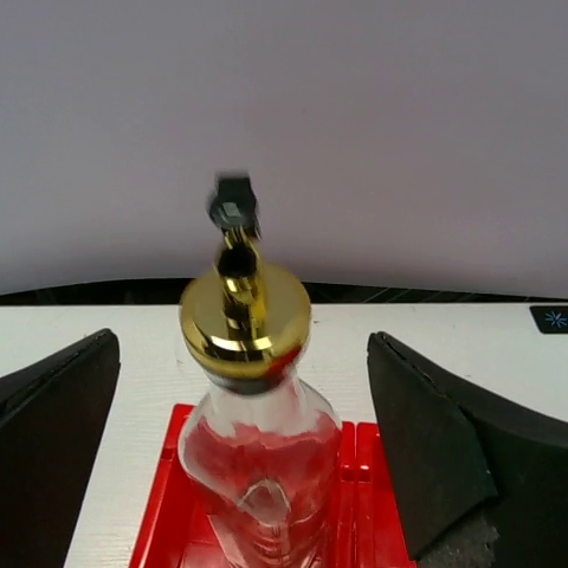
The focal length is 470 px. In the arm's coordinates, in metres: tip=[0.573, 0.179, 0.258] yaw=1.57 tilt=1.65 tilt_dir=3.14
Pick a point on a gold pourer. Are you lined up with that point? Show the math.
Gold pourer: at (246, 310)
Where the gripper would land if lowered straight down: (273, 547)
Offset right in the picture ≈ 0.005 m (measured in the arm's xy plane; from this camera angle, the point appears left of the landing spot)
Offset up in the picture ≈ -0.017 m (measured in the arm's xy plane; from this camera angle, the point appears above the landing spot)
Picture right, in the arm's axes = (cos(yaw), sin(yaw)) = (cos(1.57), sin(1.57)) = (0.001, 1.000)
Picture up, in the arm's axes = (-sin(yaw), cos(yaw)) = (-1.000, 0.001)
Move = offset right · picture right + offset up · picture up = 0.005 · (0.001, 1.000) + (-0.017) · (-1.000, 0.001) = (0.017, 0.005) m
New position = tip + move = (0.573, 0.179) + (0.017, 0.005) = (0.590, 0.184) m
Length of the move = √(0.017² + 0.005²) = 0.018 m
Lined up (within 0.02 m)? 0.018 < 0.02, so yes
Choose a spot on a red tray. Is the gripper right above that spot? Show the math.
Red tray: at (175, 537)
Where the gripper would land if lowered straight down: (273, 547)
Offset right in the picture ≈ -0.059 m
Offset up in the picture ≈ -0.005 m (measured in the arm's xy plane; from this camera angle, the point appears above the landing spot)
Picture right, in the arm's axes = (cos(yaw), sin(yaw)) = (cos(1.57), sin(1.57)) = (0.001, 1.000)
Picture up, in the arm's axes = (-sin(yaw), cos(yaw)) = (-1.000, 0.001)
Move = offset right · picture right + offset up · picture up = -0.059 · (0.001, 1.000) + (-0.005) · (-1.000, 0.001) = (0.005, -0.059) m
New position = tip + move = (0.573, 0.179) + (0.005, -0.059) = (0.578, 0.120) m
Length of the move = √(0.005² + (-0.059)²) = 0.059 m
Lined up (within 0.02 m)? 0.059 ≥ 0.02, so no
